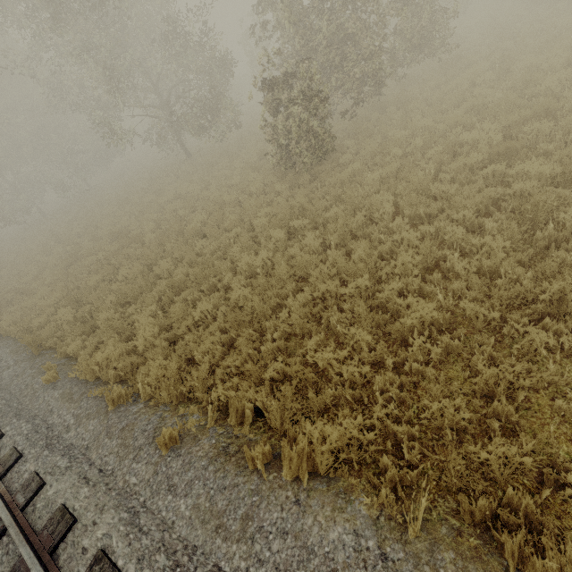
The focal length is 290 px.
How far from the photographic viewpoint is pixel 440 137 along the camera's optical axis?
376 inches

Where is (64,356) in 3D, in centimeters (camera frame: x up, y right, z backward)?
(-208, -654, -846)

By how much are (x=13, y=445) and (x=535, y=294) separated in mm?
9687

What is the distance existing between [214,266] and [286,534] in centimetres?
708

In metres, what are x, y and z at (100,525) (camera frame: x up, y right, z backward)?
(-3.23, -2.49, -3.85)

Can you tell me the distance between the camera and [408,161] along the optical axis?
8.93 m

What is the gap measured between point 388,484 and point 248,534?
1693 millimetres

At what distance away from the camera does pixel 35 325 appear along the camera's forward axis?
1053 cm

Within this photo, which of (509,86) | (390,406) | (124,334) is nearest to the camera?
(390,406)

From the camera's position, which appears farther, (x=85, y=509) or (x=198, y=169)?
(x=198, y=169)

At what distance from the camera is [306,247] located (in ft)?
25.6

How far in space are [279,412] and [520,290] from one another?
4.14m

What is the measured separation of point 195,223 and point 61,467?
9.39m

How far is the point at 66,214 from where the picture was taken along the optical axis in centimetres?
2778

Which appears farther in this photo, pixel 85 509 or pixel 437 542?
pixel 85 509

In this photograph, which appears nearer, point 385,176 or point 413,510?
point 413,510

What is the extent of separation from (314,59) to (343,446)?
48.1ft

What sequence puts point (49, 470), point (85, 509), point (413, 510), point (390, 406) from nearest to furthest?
point (413, 510)
point (390, 406)
point (85, 509)
point (49, 470)

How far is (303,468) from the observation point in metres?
3.60

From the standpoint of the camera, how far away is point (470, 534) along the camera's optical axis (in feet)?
9.33

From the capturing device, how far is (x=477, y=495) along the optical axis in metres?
3.04

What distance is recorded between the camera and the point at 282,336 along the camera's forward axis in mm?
5883
